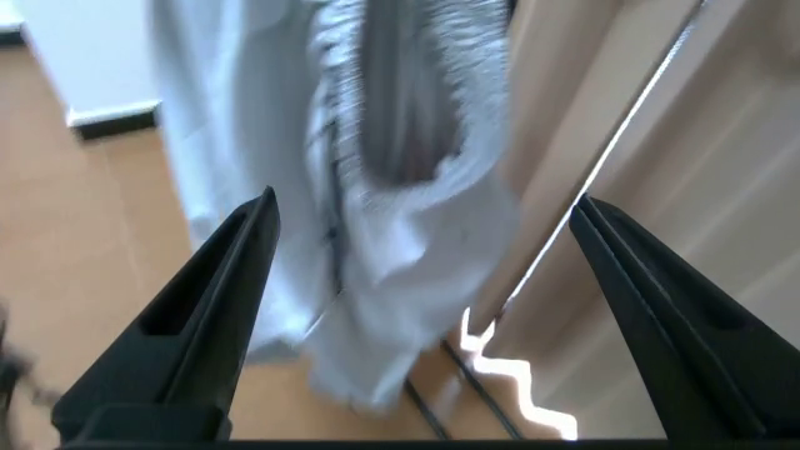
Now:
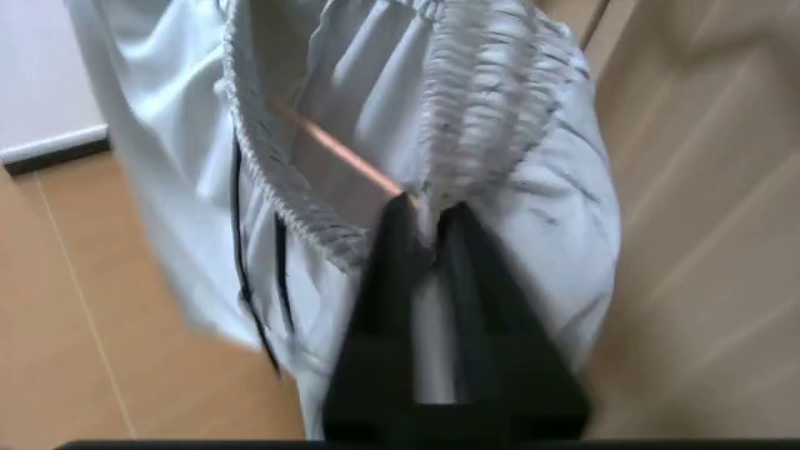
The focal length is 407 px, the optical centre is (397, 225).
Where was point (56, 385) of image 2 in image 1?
[103, 339]
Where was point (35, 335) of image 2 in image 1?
[88, 291]
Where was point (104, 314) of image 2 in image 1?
[150, 278]
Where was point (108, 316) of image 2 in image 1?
[153, 280]
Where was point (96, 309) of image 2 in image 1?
[144, 272]
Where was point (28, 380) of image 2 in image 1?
[79, 331]
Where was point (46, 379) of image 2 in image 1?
[95, 332]
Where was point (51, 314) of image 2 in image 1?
[104, 273]
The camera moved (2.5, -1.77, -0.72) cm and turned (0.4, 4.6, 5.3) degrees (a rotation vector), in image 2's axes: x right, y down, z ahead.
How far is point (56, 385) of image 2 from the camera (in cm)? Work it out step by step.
In image 1: (103, 339)
Lens distortion: small
Corrected for the turn = (103, 339) rotated by (-0.4, -4.6, -5.3) degrees = (62, 380)
Parallax in x = 62 - 56 = 6 px, too small to triangulate
Estimated depth ≈ 104.6 cm
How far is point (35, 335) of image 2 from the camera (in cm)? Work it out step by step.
In image 1: (88, 291)
Lens distortion: small
Corrected for the turn = (88, 291) rotated by (-0.4, -4.6, -5.3) degrees = (41, 330)
Parallax in x = 41 - 35 = 6 px, too small to triangulate
Estimated depth ≈ 111.7 cm
